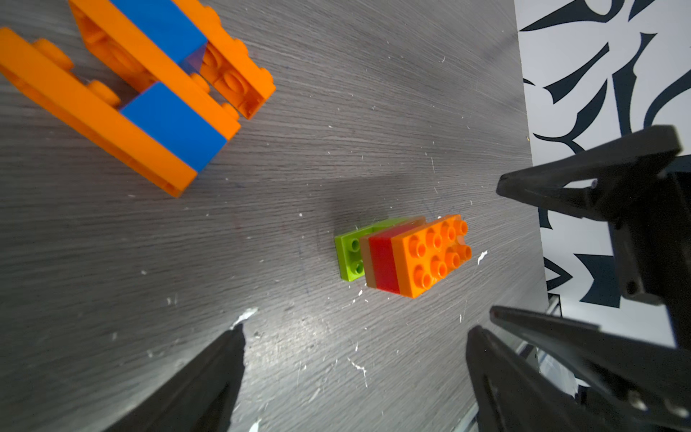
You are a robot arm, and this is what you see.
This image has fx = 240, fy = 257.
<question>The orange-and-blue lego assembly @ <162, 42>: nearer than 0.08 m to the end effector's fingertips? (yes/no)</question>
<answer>no</answer>
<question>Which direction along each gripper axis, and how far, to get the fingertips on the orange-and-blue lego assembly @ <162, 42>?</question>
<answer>0.077 m to the left, 0.100 m up and 0.055 m forward</answer>
